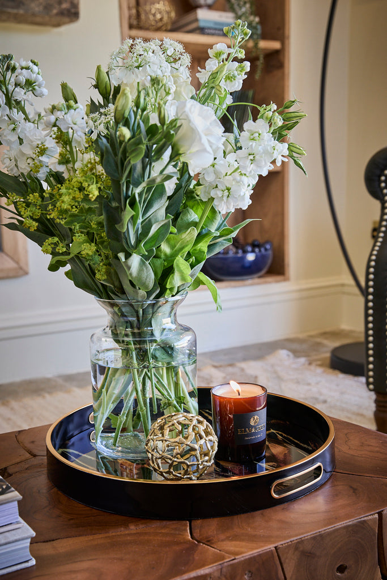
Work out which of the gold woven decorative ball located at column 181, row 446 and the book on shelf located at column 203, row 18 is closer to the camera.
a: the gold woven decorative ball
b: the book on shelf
a: the gold woven decorative ball
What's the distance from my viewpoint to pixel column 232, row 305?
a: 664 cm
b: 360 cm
b: 360 cm
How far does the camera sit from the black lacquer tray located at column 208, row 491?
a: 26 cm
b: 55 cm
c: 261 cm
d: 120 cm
d: 120 cm
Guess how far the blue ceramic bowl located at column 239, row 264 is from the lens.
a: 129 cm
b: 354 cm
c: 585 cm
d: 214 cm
b: 354 cm
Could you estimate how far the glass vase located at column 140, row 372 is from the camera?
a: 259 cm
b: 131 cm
b: 131 cm
